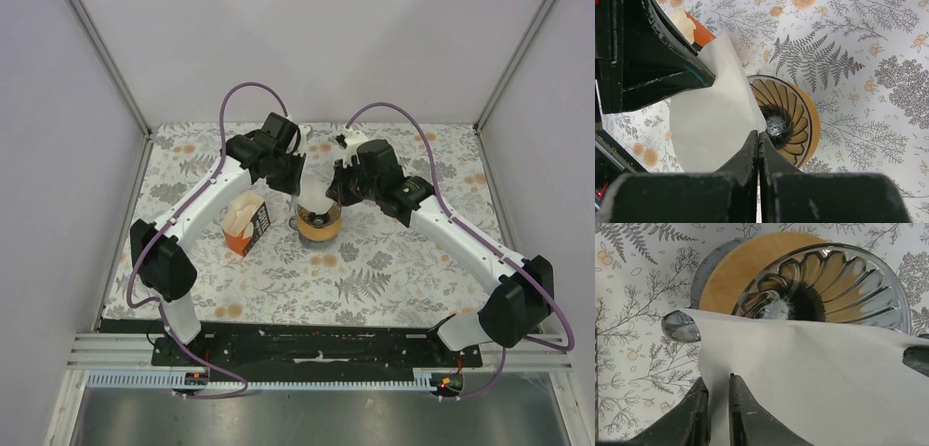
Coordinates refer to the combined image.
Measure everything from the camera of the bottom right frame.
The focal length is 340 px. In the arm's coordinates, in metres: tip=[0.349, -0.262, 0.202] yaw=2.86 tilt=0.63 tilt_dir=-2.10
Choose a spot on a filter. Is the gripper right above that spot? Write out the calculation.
Filter: at (830, 383)
Where the gripper would land: (718, 385)
Error right in the image: about 0.055 m
Error up in the image: about -0.004 m
Image right, in the arm's axes = (cos(yaw), sin(yaw)) = (cos(2.86), sin(2.86)) = (-0.961, 0.278)
Image up, in the arm's axes = (-sin(yaw), cos(yaw)) = (-0.278, -0.961)
Move = error right * image right + error up * image up = 0.055 * (-0.961, 0.278) + (-0.004) * (-0.278, -0.961) = (-0.052, 0.019) m
Target = tip + move = (0.349, -0.262) + (-0.052, 0.019) = (0.297, -0.243) m
Length of the move = sqrt((-0.052)^2 + 0.019^2) = 0.055 m
Lined up (within 0.02 m)? 0.055 >= 0.02, so no
